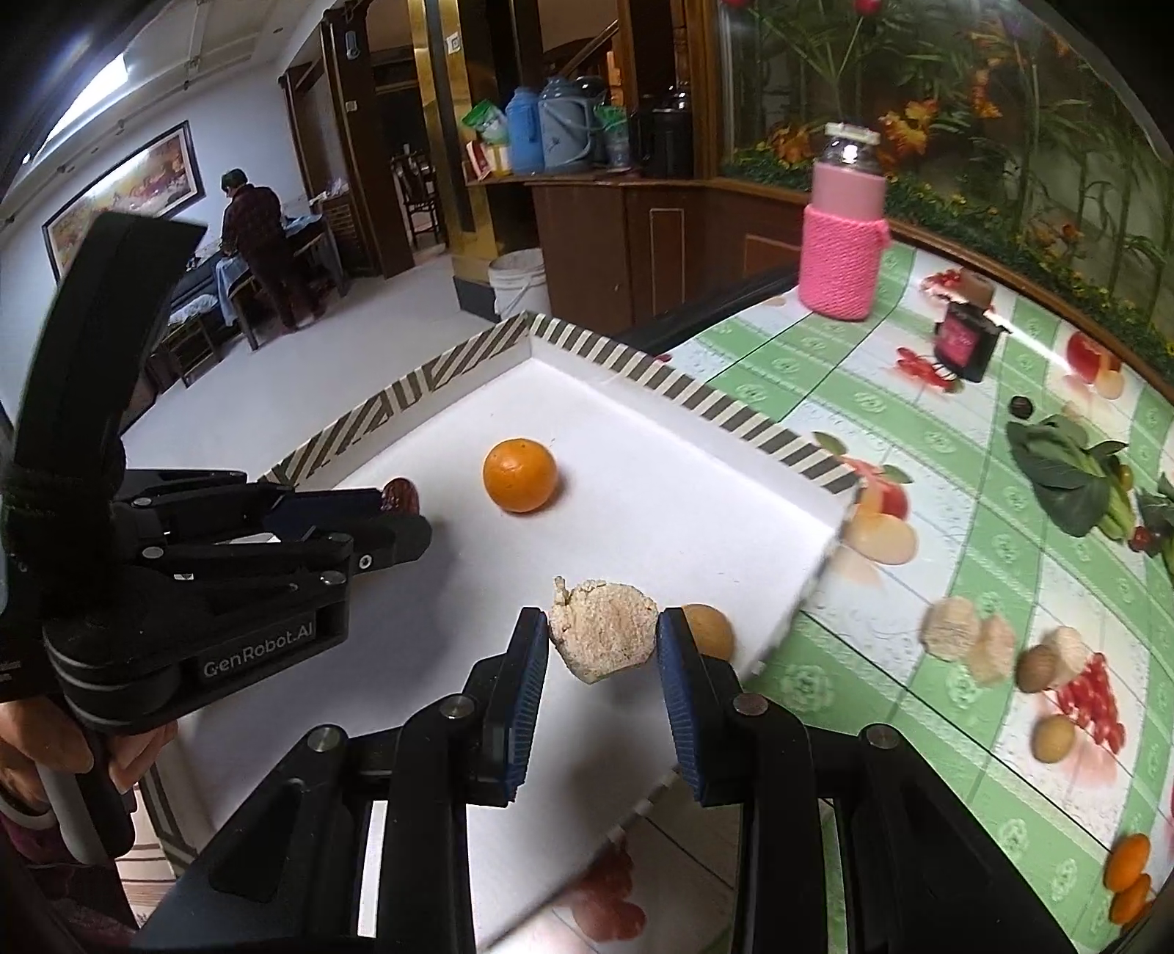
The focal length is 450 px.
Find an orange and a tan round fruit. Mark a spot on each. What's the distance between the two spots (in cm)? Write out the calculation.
Orange: at (519, 472), depth: about 19.6 cm
Tan round fruit: at (711, 630), depth: about 14.8 cm
Offset across the image: about 9.3 cm
Depth offset = 19.6 - 14.8 = 4.8 cm
Total distance = sqrt(offset across the image^2 + depth offset^2) = sqrt(9.3^2 + 4.8^2) = 10.5 cm
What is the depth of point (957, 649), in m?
0.143
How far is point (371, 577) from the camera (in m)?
0.192
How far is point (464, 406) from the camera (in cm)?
26.5
